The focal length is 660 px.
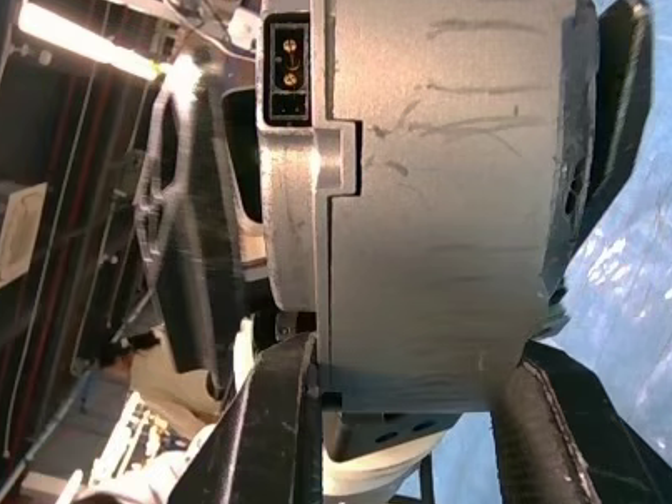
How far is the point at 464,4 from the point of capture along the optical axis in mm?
77

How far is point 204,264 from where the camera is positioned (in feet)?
0.353

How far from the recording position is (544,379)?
79 mm

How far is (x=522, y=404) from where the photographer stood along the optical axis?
0.081 metres

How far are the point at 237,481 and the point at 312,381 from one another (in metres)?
0.019

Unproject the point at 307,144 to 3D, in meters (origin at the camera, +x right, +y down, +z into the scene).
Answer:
(-0.004, -0.013, 0.082)

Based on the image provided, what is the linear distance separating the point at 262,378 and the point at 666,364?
197mm

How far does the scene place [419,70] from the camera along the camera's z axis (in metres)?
0.076

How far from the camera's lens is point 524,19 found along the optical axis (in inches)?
2.99

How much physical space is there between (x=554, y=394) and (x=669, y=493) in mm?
16

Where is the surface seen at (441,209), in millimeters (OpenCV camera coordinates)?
(12, -5, 77)

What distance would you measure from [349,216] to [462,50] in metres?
0.023

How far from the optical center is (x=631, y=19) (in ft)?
0.277

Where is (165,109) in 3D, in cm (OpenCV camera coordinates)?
(-2.7, -2.2, 10.5)

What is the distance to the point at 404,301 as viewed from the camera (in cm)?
8.1

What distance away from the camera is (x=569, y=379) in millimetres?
79

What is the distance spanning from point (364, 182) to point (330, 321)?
0.018 metres
